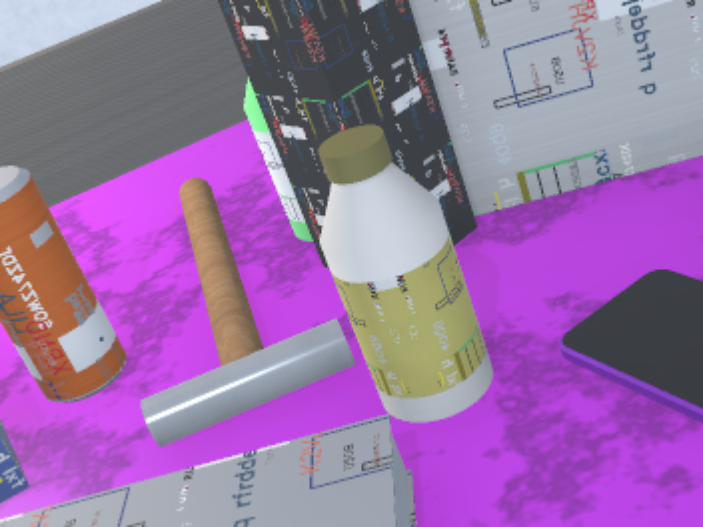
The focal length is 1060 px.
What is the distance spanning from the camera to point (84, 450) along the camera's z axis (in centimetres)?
58.0

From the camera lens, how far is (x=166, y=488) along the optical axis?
18.38 inches

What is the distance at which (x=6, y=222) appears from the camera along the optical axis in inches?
22.46

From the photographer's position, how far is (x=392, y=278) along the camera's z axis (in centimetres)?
46.3

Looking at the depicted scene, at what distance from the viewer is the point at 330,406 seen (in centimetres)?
54.0

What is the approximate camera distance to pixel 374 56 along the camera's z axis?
1.879 ft

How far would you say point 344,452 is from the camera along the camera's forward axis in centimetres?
44.7
